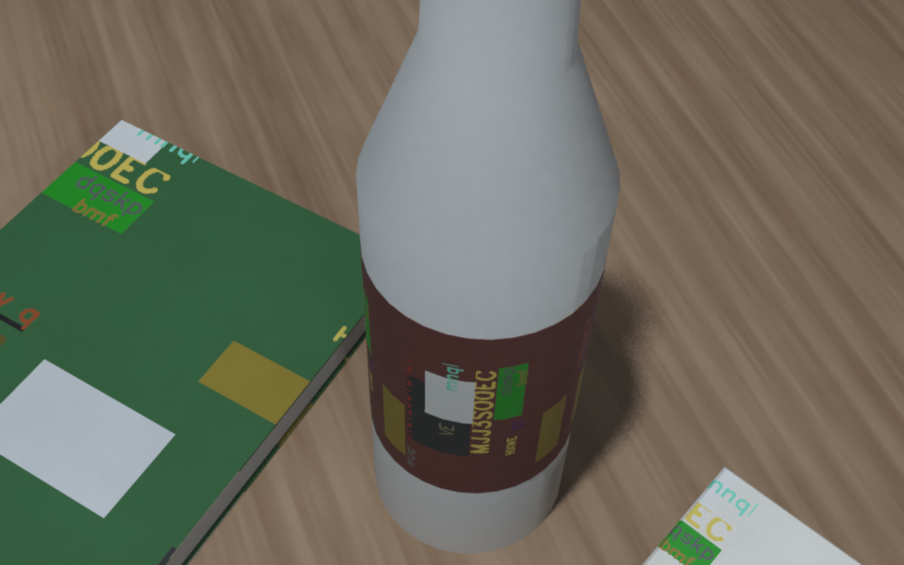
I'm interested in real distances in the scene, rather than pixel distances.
How much distance lies between pixel (344,348) and pixel (359,279), point to point?
About 25 millimetres.
Please give distance of pixel (308,77) from pixel (835,428).
About 250 millimetres.
How much distance separates the camera from pixel (359,279)?
About 398 millimetres.
Quick sanity check: pixel (344,348) more than 170 millimetres out from the camera? Answer yes or no.
Yes.
From this vantage point, how far off is pixel (308,77)?
About 481 millimetres.
